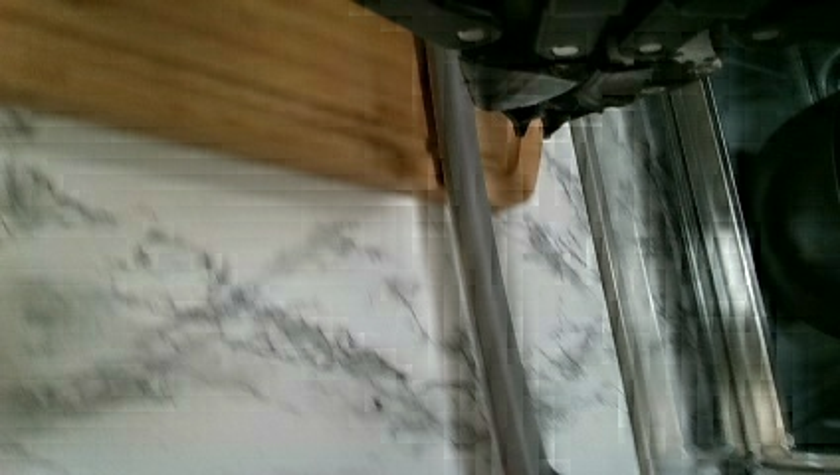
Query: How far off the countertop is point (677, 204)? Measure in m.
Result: 0.021
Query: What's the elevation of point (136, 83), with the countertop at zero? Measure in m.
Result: 0.016
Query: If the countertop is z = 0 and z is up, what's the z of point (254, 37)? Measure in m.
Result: 0.018
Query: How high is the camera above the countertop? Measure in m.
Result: 0.220
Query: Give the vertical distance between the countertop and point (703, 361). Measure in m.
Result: 0.016
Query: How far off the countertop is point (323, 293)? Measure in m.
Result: 0.000
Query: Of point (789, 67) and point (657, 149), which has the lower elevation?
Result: point (657, 149)
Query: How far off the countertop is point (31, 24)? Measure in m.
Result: 0.016
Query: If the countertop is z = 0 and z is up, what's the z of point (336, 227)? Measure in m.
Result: 0.000
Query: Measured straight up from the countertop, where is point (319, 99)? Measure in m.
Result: 0.018
